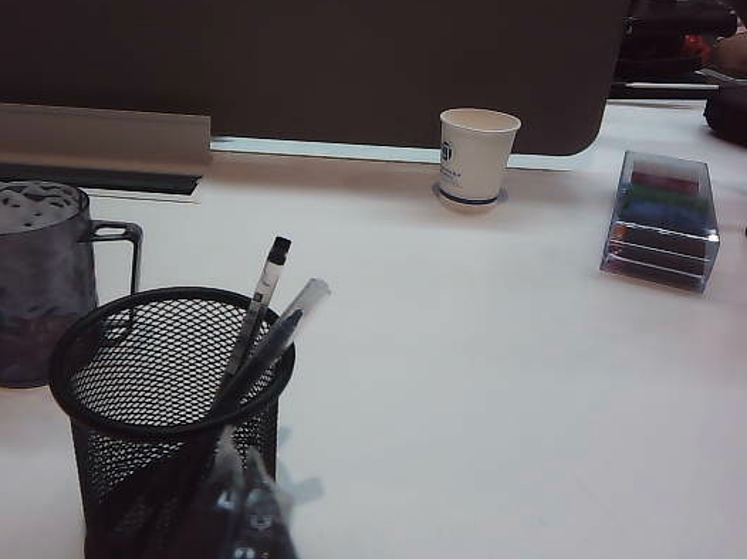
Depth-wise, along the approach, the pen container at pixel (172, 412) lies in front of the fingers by 14.2 cm.
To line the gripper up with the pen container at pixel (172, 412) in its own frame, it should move 5.3 cm to the left and 14.8 cm down.
